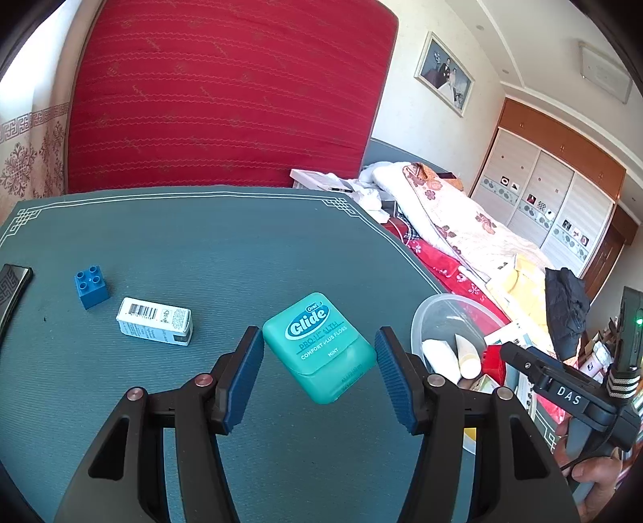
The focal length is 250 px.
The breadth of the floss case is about 4.5 centimetres.
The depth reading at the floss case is 10.4 centimetres.
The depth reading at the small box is 16.0 centimetres.
